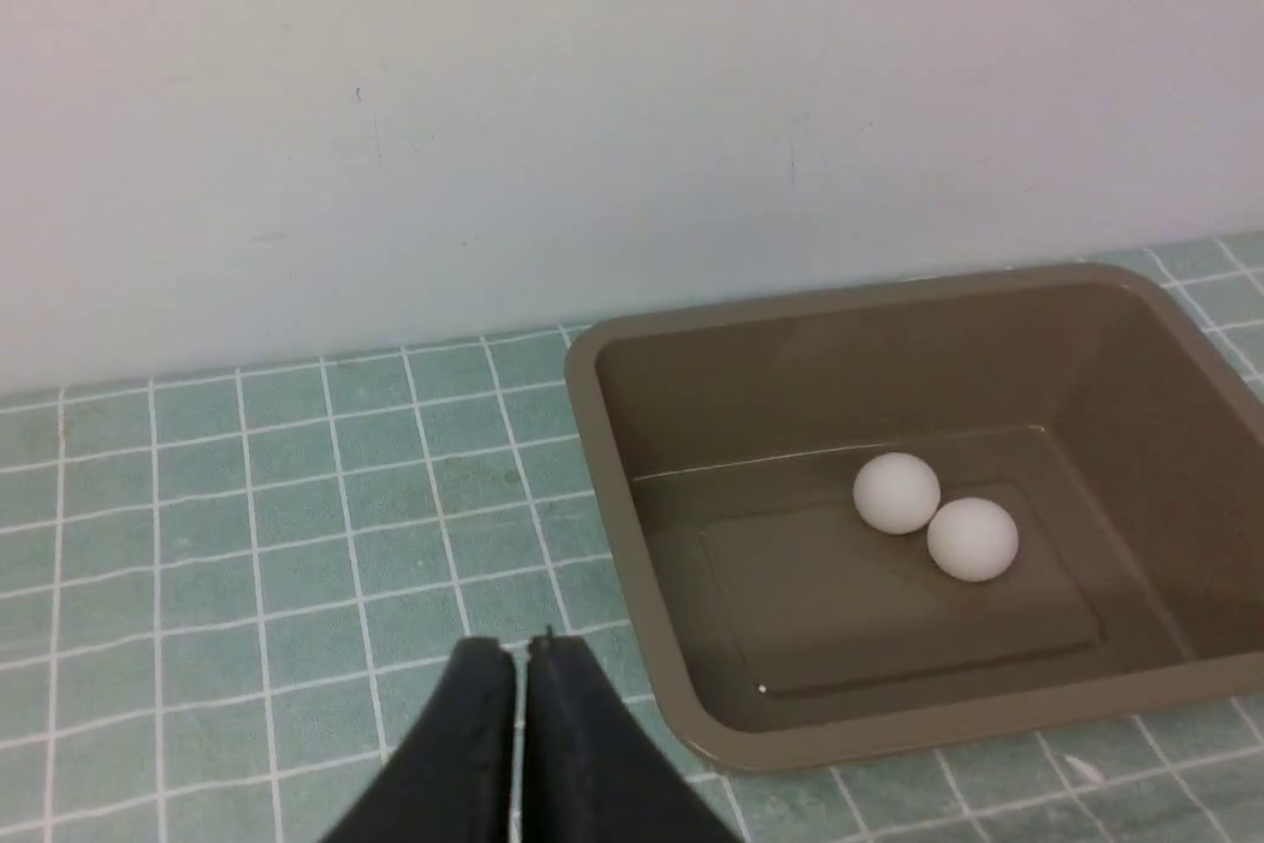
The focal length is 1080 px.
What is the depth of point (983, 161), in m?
0.628
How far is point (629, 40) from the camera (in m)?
0.520
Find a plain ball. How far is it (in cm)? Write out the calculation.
Pixel: (897, 494)
Opposite edges: (896, 452), (896, 534)
Span in the image = 534 - 452 = 82 px
True span ~ 4.1 cm
Distance from the camera = focal length * true span / span in the image = 1080 * 4.1 / 82 = 54.0 cm
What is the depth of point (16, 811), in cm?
46.2
